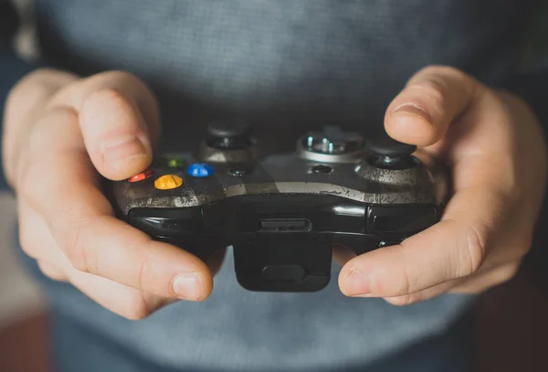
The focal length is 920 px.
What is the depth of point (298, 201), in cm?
41.3
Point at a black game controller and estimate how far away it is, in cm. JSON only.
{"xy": [285, 201], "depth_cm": 41.3}
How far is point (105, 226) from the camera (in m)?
0.384
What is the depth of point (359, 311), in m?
0.548
